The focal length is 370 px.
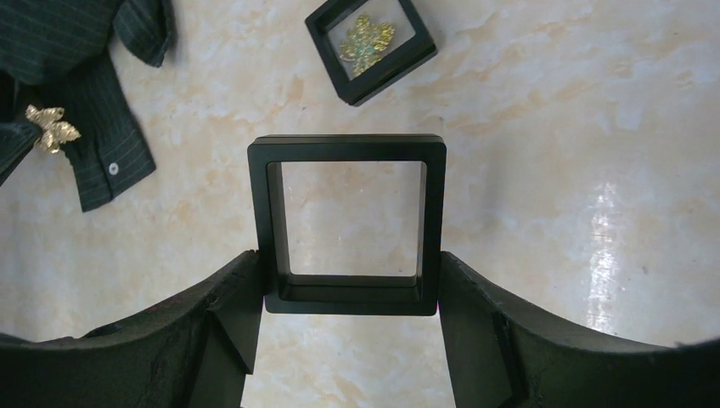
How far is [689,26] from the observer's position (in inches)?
7.60

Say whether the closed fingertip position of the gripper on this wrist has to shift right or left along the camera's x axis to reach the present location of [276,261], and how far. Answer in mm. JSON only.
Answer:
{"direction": "left", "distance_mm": 28}

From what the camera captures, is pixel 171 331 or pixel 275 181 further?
pixel 275 181

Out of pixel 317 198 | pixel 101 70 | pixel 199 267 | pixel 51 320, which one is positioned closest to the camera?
pixel 317 198

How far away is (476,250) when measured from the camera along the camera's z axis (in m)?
0.243

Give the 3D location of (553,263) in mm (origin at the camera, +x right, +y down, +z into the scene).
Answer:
(119, 35, 225)

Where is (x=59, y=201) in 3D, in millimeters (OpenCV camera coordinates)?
(-348, -6, 419)

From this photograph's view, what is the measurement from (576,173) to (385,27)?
0.501ft

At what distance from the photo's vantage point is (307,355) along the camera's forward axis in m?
0.300

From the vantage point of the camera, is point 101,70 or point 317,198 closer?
point 317,198

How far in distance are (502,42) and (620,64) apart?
6.6cm

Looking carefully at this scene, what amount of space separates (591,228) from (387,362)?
0.544 feet

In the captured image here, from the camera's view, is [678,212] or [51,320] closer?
[678,212]

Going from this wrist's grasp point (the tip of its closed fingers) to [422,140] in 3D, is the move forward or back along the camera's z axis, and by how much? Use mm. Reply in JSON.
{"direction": "back", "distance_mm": 25}

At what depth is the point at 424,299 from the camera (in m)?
0.142

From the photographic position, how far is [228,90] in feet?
1.029

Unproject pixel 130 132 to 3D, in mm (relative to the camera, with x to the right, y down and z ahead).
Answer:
(-224, -72, 355)

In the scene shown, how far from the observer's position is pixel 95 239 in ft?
1.305

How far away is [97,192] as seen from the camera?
0.383 meters

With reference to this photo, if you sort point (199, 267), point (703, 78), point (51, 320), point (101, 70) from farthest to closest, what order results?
point (51, 320)
point (101, 70)
point (199, 267)
point (703, 78)

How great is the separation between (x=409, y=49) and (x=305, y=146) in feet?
0.453

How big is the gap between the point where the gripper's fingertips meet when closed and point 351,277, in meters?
0.012

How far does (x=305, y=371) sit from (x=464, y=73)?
25.7cm

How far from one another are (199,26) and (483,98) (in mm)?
255

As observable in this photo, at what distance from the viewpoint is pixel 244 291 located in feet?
0.362

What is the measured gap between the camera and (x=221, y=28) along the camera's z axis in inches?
12.31

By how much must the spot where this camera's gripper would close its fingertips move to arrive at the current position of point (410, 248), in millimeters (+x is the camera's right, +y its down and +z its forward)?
(39, 9, 111)
